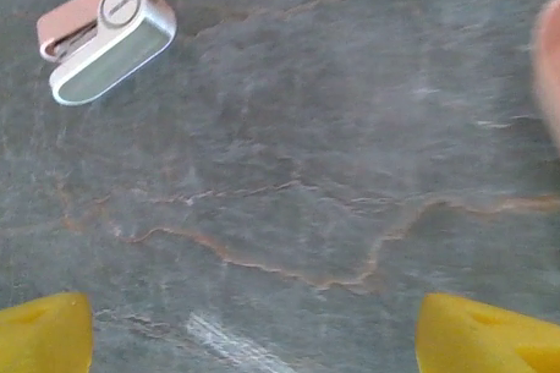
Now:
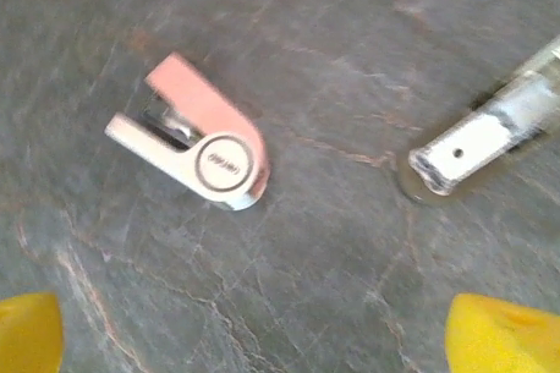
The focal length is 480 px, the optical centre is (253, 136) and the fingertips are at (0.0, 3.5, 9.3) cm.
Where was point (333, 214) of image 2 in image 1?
[350, 50]
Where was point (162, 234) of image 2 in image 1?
[222, 155]
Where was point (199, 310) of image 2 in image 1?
[287, 194]
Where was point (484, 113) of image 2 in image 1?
out of view
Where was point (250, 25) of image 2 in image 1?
out of view
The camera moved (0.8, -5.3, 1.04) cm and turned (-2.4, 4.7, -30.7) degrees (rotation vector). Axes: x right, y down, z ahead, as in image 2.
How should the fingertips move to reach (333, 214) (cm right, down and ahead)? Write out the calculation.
Match in image 1: (350, 50)
Lens distortion: small
Without the rotation = (350, 50) rotated by (2.4, -4.7, 30.7) degrees = (347, 83)
Parallax in y = 83 - 214 = -131 px
Pixels from centre = 83 - 136 = -53 px
Depth = (focal length * move down - pixels from centre * move ahead) / parallax = (480 * (-5.3) - (-53) * 1.04) / (-131) = (-2544 - (-55.12)) / (-131) = -2488.88 / (-131) = 19.0 cm
Right of the camera = (x - centre x) * depth / focal length = (333 - 253) * 19.0 / 480 = 3.2 cm
Down from the camera = (y - centre y) * depth / focal length = (214 - 136) * 19.0 / 480 = 3.1 cm
From the fingertips = (right, down, depth) - fingertips = (3.2, 3.1, 19.0) - (0.0, 3.5, 9.3) = (3.2, -0.4, 9.7) cm
Between the fingers? no
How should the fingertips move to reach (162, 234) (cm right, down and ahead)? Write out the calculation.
Match in image 1: (222, 155)
Lens distortion: small
Without the rotation = (222, 155) rotated by (2.4, -4.7, 30.7) degrees = (184, 107)
Parallax in y = 107 - 234 = -127 px
Pixels from centre = 107 - 136 = -29 px
Depth = (focal length * move down - pixels from centre * move ahead) / parallax = (480 * (-5.3) - (-29) * 1.04) / (-127) = (-2544 - (-30.16)) / (-127) = -2513.84 / (-127) = 19.8 cm
Right of the camera = (x - centre x) * depth / focal length = (162 - 253) * 19.8 / 480 = -3.8 cm
Down from the camera = (y - centre y) * depth / focal length = (234 - 136) * 19.8 / 480 = 4.0 cm
From the fingertips = (right, down, depth) - fingertips = (-3.8, 4.0, 19.8) - (0.0, 3.5, 9.3) = (-3.8, 0.5, 10.5) cm
Between the fingers? no
